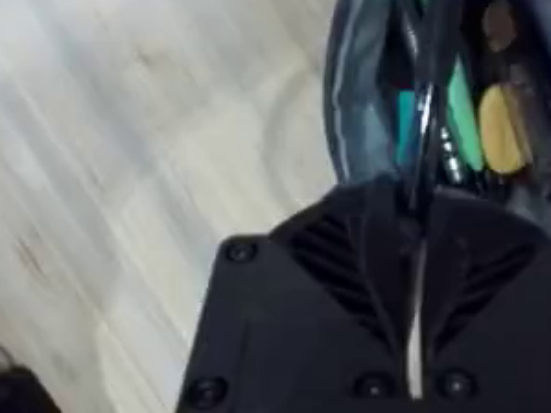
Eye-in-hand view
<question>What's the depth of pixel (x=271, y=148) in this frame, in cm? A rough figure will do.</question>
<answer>Depth: 36 centimeters.</answer>
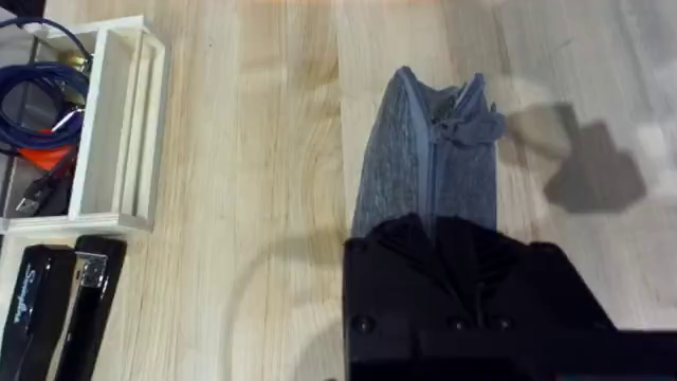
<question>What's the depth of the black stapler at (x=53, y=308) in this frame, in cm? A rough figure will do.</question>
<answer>Depth: 27 centimeters.</answer>
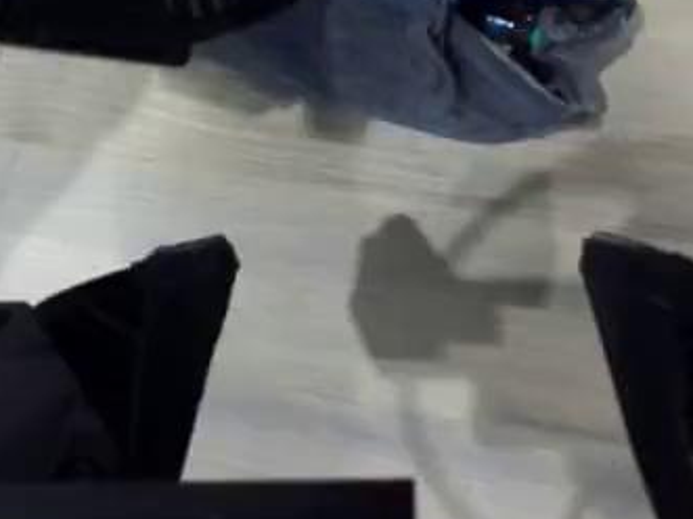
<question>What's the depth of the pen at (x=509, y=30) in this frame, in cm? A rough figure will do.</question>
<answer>Depth: 27 centimeters.</answer>
